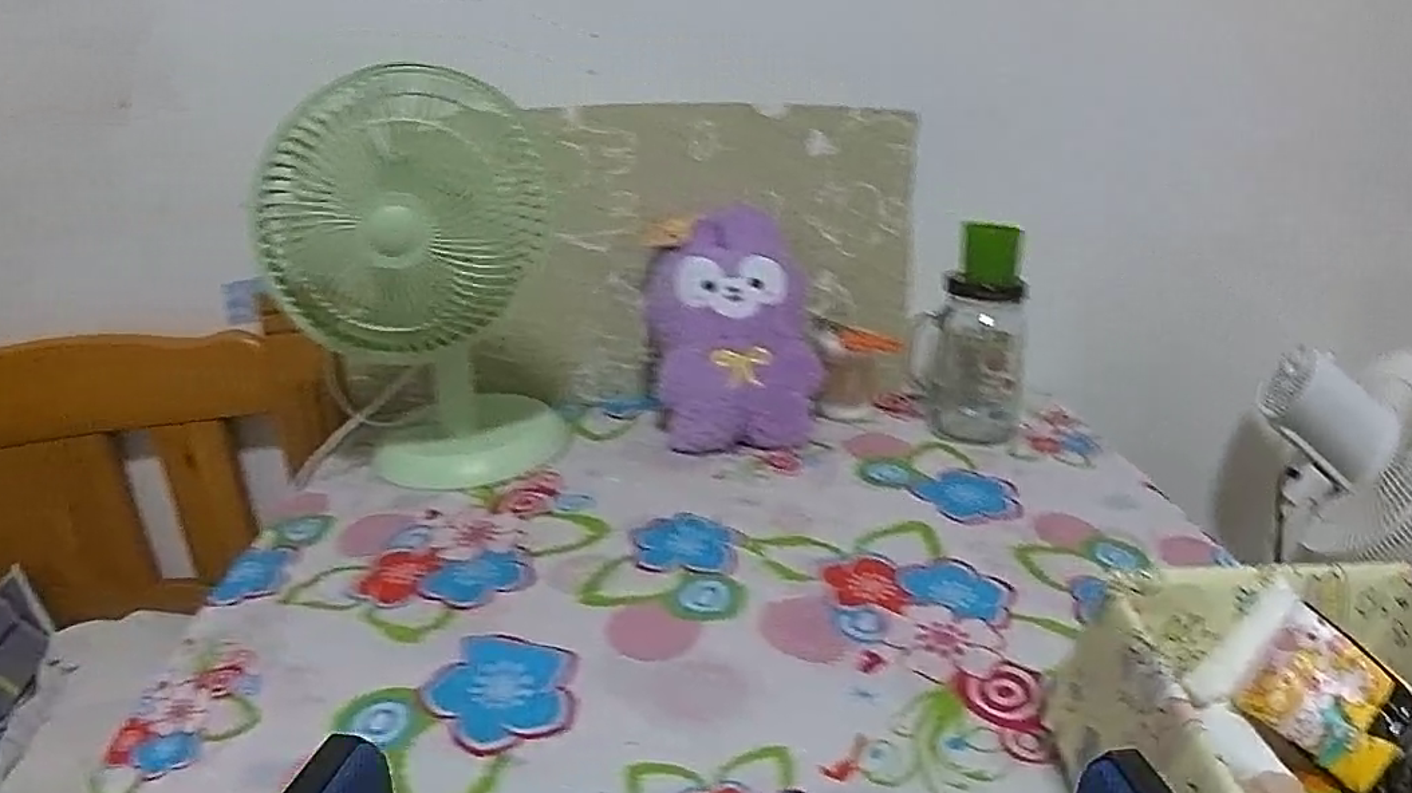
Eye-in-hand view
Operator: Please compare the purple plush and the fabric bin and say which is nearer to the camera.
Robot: the fabric bin
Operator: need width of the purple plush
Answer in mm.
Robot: approximately 125 millimetres
